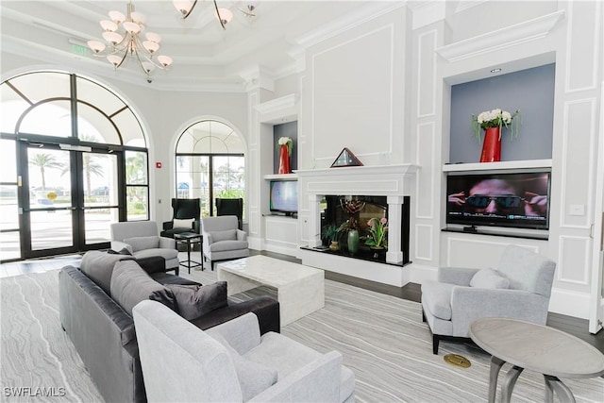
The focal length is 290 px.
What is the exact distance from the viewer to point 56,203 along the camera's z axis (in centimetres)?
559

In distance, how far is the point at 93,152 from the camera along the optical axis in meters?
6.01

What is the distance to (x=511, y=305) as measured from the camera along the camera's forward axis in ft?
7.36

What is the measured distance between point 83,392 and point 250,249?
4577 mm

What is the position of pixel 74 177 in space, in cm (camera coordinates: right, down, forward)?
(-448, -46, 579)

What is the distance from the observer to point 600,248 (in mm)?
2734

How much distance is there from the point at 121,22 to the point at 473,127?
4576 millimetres

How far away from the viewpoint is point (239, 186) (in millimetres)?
7172

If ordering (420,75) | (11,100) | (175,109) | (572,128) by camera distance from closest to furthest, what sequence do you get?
(572,128), (420,75), (11,100), (175,109)

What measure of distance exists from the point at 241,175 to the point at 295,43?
319 cm

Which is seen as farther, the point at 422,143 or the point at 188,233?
the point at 188,233

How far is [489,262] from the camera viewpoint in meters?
3.69

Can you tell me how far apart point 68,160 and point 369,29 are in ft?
19.6

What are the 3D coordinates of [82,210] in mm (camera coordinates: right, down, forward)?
(-4396, 189, 5902)

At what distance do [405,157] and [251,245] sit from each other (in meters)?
3.96

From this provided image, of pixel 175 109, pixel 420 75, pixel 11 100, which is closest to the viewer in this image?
pixel 420 75

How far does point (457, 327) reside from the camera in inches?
91.2

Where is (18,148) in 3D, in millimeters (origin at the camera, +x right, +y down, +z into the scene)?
(-4967, -926, 5160)

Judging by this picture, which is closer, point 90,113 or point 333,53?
point 333,53

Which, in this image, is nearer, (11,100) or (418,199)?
(418,199)

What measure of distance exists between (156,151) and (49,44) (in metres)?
2.51

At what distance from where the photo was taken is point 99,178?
613 centimetres

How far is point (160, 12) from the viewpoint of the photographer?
511 cm
